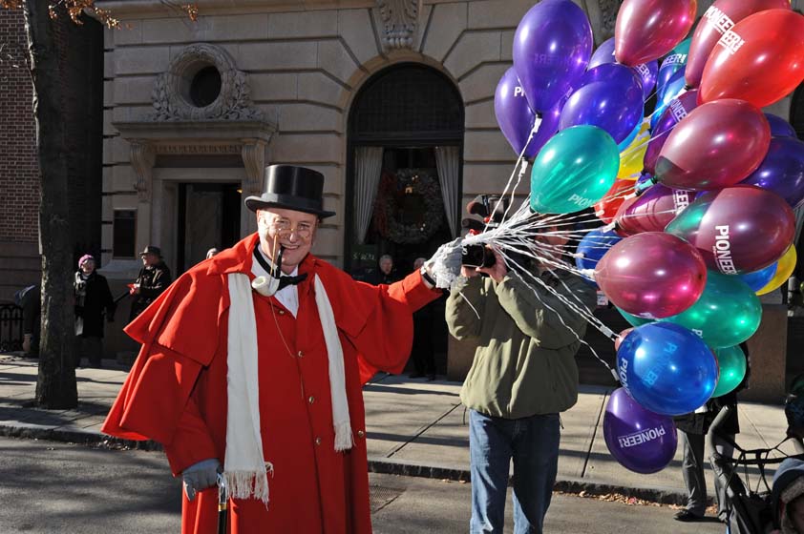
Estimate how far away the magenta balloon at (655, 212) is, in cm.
284.6
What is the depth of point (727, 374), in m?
3.045
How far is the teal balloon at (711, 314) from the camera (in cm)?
268.2
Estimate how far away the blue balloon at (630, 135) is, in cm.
341.3
